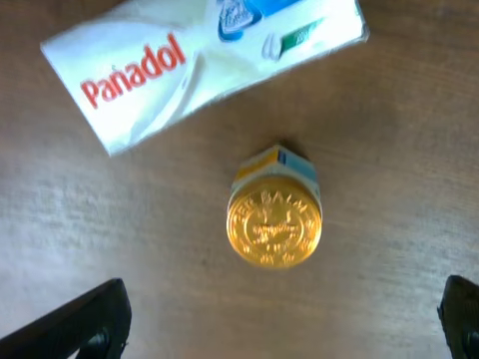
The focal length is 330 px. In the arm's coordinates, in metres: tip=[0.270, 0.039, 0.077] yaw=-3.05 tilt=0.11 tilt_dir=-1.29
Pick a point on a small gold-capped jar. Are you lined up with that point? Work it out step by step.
Small gold-capped jar: at (274, 214)
Where the gripper would land: (288, 233)
Gap right in the image: about -0.005 m
Gap up in the image: about 0.008 m
Image right, in the arm's axes = (cos(yaw), sin(yaw)) = (cos(-3.05), sin(-3.05)) = (-0.996, -0.091)
Image up, in the arm's axes = (-sin(yaw), cos(yaw)) = (0.091, -0.996)
Move = gap right * image right + gap up * image up = -0.005 * (-0.996, -0.091) + 0.008 * (0.091, -0.996) = (0.006, -0.008) m
Target = tip + move = (0.270, 0.039) + (0.006, -0.008) = (0.276, 0.031) m
Distance to move = sqrt(0.006^2 + (-0.008)^2) = 0.010 m
Lined up (within 0.02 m)? 0.010 < 0.02, so yes
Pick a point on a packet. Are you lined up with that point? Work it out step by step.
Packet: at (166, 55)
Where the gripper would land: (288, 233)
Gap right in the image: about -0.047 m
Gap up in the image: about 0.067 m
Image right, in the arm's axes = (cos(yaw), sin(yaw)) = (cos(-3.05), sin(-3.05)) = (-0.996, -0.091)
Image up, in the arm's axes = (-sin(yaw), cos(yaw)) = (0.091, -0.996)
Move = gap right * image right + gap up * image up = -0.047 * (-0.996, -0.091) + 0.067 * (0.091, -0.996) = (0.053, -0.062) m
Target = tip + move = (0.270, 0.039) + (0.053, -0.062) = (0.323, -0.023) m
Distance to move = sqrt(0.053^2 + (-0.062)^2) = 0.082 m
Lined up (within 0.02 m)? 0.082 >= 0.02, so no
